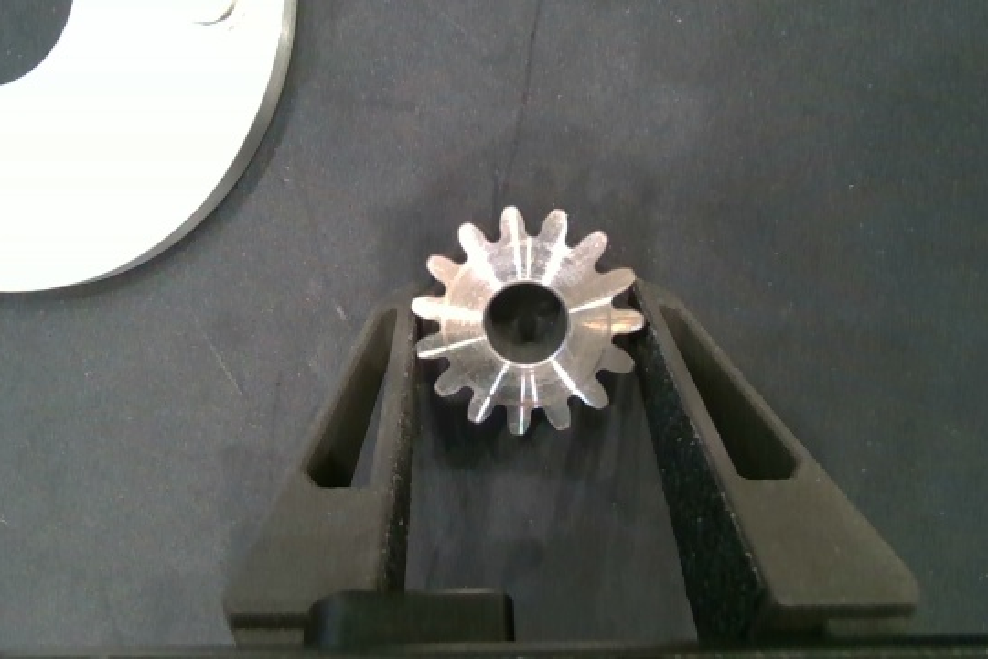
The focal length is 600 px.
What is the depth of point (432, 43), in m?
0.124
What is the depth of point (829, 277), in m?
0.124
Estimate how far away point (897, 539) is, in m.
0.132
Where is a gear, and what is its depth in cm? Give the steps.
Position in the image: (527, 317)
Opposite edges: (513, 207), (540, 406)
Apparent size = √((540 - 513)² + (406 - 207)²) = 201 px
Physical size ≈ 3.8 cm
Distance = focal length · physical size / apparent size = 600 · 3.8 / 201 = 11.3 cm
